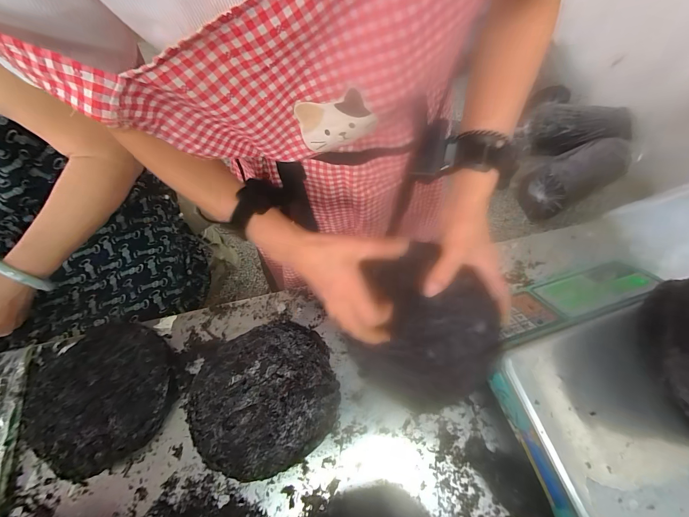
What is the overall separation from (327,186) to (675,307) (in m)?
0.458

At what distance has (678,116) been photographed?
1173 mm

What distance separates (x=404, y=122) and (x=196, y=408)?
474 millimetres

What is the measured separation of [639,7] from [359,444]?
1.908 meters

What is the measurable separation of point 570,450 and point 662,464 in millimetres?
103

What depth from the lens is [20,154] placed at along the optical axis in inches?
17.70

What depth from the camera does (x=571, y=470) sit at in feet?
1.145

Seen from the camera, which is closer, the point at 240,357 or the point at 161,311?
the point at 240,357

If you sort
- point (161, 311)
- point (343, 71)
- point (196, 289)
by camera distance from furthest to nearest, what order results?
point (196, 289)
point (161, 311)
point (343, 71)

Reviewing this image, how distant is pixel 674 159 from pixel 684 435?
4.305ft

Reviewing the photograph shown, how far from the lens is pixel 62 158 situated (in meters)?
0.504

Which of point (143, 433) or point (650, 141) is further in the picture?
point (650, 141)

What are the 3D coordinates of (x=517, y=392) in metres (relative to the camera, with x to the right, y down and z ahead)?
(0.225, 0.175, 0.395)

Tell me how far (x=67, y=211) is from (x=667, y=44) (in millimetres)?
1967

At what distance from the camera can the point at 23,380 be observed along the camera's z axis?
475 mm

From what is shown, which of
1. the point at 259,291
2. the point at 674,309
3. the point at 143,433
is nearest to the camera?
the point at 674,309

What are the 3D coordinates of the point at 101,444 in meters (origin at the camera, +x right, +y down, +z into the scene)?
(-0.338, 0.258, 0.423)

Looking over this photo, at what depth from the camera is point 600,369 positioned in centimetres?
42.3

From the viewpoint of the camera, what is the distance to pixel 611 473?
13.58 inches

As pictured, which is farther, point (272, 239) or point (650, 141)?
point (650, 141)

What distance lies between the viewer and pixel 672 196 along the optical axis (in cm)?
66.2

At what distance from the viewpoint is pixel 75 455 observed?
420 millimetres

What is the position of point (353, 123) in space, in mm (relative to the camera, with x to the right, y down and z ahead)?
(7, -111, 250)
